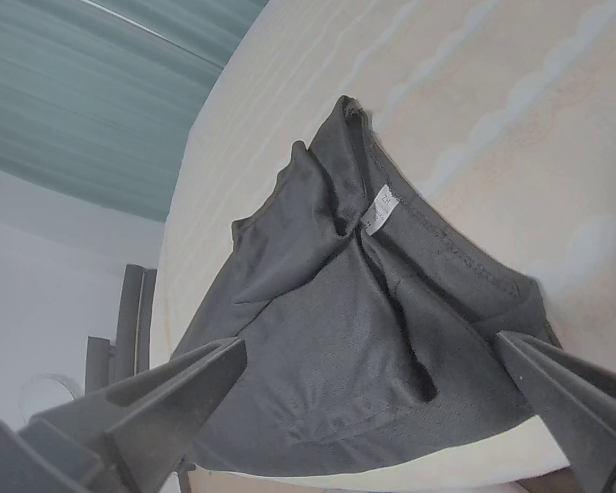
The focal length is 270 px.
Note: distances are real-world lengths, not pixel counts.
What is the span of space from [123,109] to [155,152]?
40.4 cm

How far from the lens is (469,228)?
0.372 feet

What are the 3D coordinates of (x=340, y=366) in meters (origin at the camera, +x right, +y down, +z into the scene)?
(0.016, 0.065, 0.143)

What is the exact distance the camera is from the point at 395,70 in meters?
0.174

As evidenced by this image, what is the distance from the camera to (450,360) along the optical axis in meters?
0.099

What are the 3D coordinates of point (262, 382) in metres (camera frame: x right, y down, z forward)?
(-0.037, 0.105, 0.206)

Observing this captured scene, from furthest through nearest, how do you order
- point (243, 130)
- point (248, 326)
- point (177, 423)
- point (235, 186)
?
point (243, 130) → point (235, 186) → point (248, 326) → point (177, 423)

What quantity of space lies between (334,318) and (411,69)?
0.177m

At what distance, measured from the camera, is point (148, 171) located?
2004 millimetres

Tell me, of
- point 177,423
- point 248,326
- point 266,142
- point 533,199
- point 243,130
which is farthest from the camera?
point 243,130

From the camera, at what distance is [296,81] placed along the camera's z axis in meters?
0.326

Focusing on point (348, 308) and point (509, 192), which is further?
point (348, 308)

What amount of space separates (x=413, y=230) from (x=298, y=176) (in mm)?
122

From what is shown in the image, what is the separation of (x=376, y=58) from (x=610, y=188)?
204mm

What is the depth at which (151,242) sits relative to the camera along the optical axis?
237.5 cm

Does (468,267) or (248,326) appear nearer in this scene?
(468,267)

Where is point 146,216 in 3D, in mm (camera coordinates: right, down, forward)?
(-1507, -236, 2418)

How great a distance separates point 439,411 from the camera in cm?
9.9

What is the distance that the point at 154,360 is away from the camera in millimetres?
765

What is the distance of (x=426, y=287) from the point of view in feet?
0.395

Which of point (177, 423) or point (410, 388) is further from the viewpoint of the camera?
point (410, 388)

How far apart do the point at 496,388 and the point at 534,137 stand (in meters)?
0.109

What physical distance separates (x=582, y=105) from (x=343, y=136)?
15.1 cm
